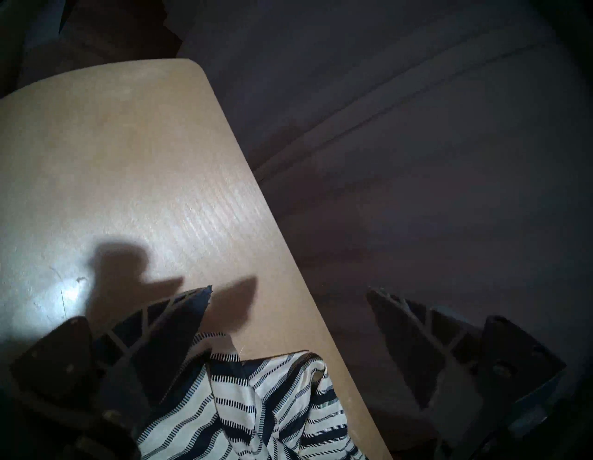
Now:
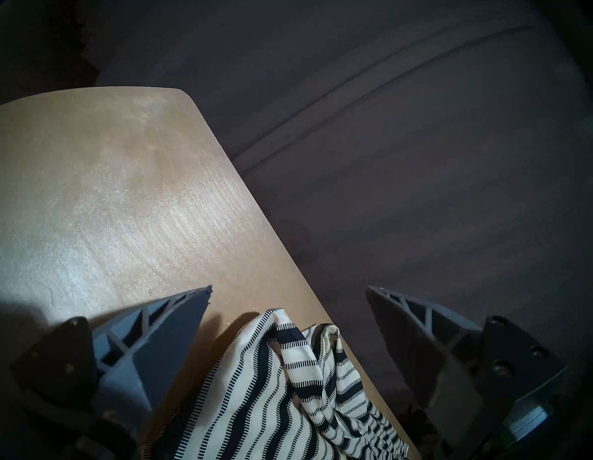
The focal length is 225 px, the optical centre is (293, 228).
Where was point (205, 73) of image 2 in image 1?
[277, 45]
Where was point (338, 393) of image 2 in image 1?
[304, 436]
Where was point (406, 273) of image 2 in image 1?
[472, 302]
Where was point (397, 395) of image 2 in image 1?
[425, 424]
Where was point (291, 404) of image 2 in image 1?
[221, 433]
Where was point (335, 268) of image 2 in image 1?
[391, 276]
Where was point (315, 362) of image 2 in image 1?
[250, 409]
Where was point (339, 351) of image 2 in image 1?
[322, 392]
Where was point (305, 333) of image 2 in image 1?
[278, 361]
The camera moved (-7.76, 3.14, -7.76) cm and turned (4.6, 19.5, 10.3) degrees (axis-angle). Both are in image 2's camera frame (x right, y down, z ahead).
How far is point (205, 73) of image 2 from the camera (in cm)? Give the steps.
Match in image 1: (277, 45)
Lens distortion: too large to triangulate
Depth by eye ≈ 74.2 cm
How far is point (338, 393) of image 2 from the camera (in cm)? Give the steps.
Match in image 1: (304, 436)
Lens distortion: too large to triangulate
Depth by eye ≈ 28.0 cm
